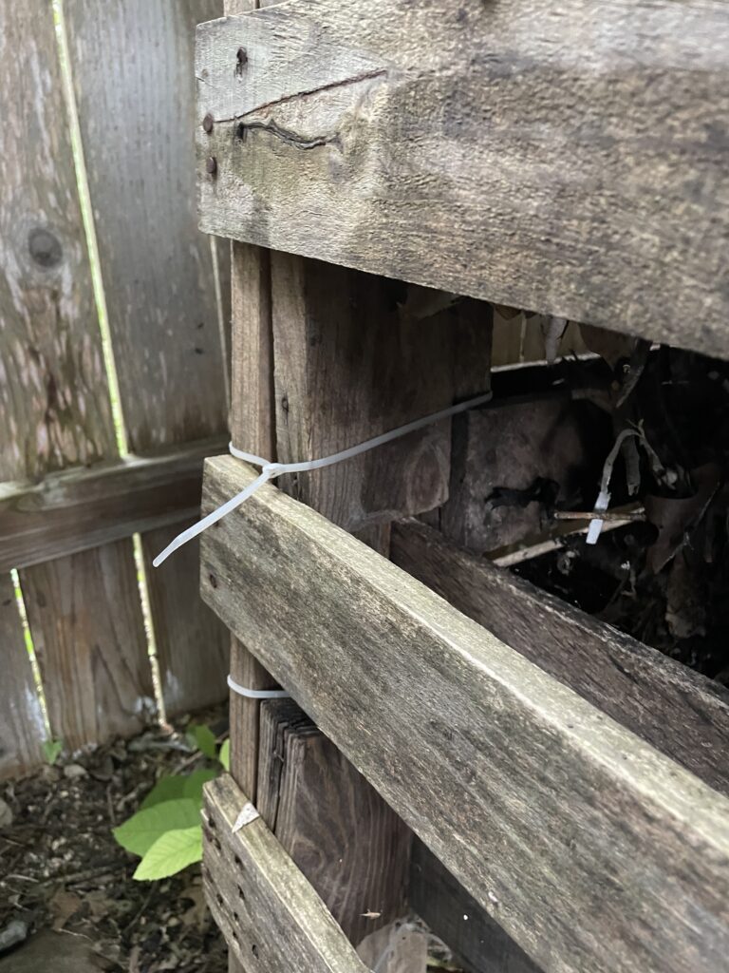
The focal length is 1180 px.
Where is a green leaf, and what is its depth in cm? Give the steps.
Pixel: (157, 823)
Opposite edges: (118, 841), (198, 804)
Span in the image = sqrt((198 - 118)**2 + (841 - 804)**2) = 88 px
True span ~ 8.3 cm
Distance = focal length * true span / span in the image = 1180 * 8.3 / 88 = 111.3 cm
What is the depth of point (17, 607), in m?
1.154
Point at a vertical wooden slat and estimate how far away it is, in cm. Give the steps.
Pixel: (89, 643)
Opposite edges: (80, 554), (103, 738)
Span in the image = sqrt((103 - 80)**2 + (738 - 554)**2) = 185 px
True span ~ 19.1 cm
Distance = focal length * true span / span in the image = 1180 * 19.1 / 185 = 121.8 cm
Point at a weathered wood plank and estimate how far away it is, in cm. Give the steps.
Pixel: (366, 388)
Opposite edges: (343, 269), (390, 518)
Span in the image = sqrt((390 - 343)**2 + (518 - 269)**2) = 253 px
True span ~ 16.6 cm
Distance = focal length * true span / span in the image = 1180 * 16.6 / 253 = 77.4 cm
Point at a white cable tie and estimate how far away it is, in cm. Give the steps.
Pixel: (309, 465)
Opposite edges: (155, 559), (490, 392)
Span in the image = sqrt((490 - 155)**2 + (559 - 392)**2) = 374 px
True span ~ 24.9 cm
Distance = focal length * true span / span in the image = 1180 * 24.9 / 374 = 78.6 cm
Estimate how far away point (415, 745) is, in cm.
67.7
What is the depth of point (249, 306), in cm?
78.7
